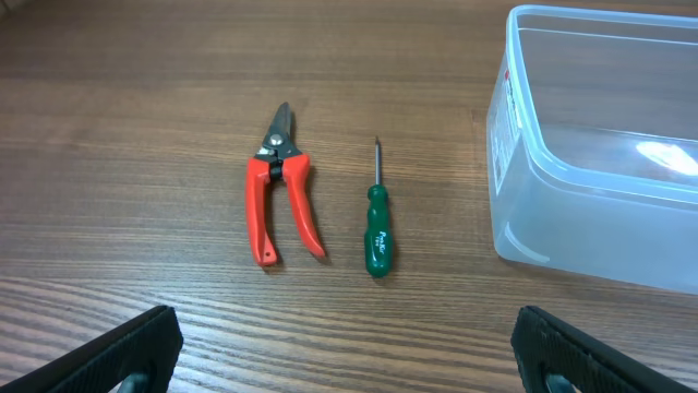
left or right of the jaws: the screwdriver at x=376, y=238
Right, as far as I can tell.
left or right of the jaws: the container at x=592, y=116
Right, as far as I can tell.
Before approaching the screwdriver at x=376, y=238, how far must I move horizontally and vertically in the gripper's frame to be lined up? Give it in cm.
The gripper should go 2 centimeters to the right and 5 centimeters down.
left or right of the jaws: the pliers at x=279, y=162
Left, as far as I can tell.
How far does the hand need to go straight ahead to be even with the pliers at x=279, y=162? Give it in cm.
20 centimeters or so.
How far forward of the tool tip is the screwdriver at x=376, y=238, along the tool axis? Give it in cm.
13 centimeters along the approach axis.
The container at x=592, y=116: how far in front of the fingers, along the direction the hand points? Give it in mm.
Around 247 millimeters to go.
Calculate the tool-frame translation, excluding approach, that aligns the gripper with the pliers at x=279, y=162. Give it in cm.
The in-plane displacement from the gripper axis to the pliers at x=279, y=162 amounts to 6 centimeters to the left and 3 centimeters down.
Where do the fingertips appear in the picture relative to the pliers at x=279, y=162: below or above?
The fingertips appear below the pliers at x=279, y=162 in the picture.
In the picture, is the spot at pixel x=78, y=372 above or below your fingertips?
The spot at pixel x=78, y=372 appears below the fingertips in the picture.
